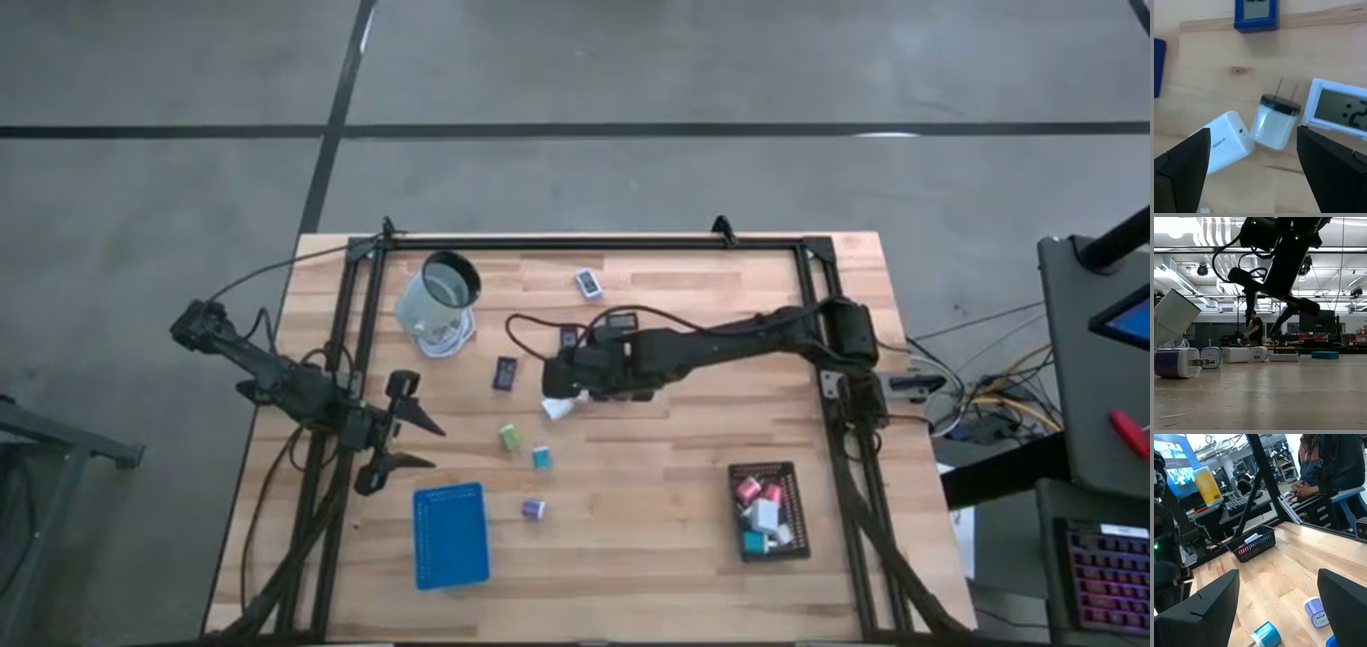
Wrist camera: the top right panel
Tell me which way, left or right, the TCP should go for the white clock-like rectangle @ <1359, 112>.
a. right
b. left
a
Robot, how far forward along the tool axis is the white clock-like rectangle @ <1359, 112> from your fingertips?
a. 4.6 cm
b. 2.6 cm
b
